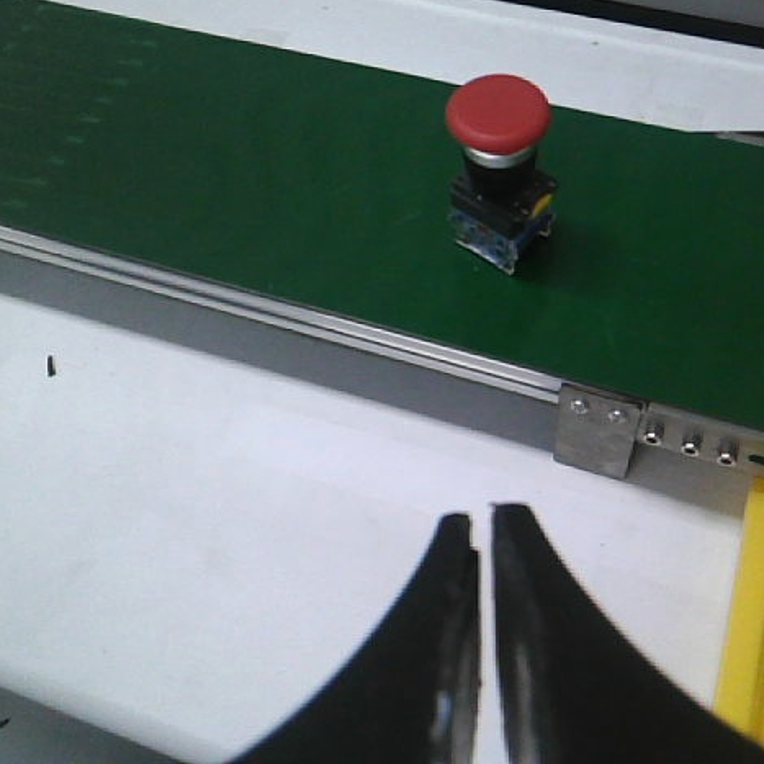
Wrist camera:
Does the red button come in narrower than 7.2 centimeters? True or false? true
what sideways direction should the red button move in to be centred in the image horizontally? left
